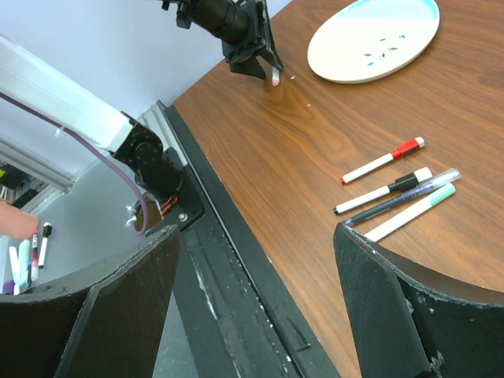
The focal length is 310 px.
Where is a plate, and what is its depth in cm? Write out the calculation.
Pixel: (373, 37)
Opposite edges: (310, 41), (430, 41)
Span in pixels = 430 - 310 = 120 px
Physical span ≈ 20.6 cm
Depth = focal length * physical span / span in pixels = 310 * 20.6 / 120 = 53.2 cm
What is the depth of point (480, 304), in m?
0.056
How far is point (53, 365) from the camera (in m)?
0.063
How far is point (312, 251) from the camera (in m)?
0.390
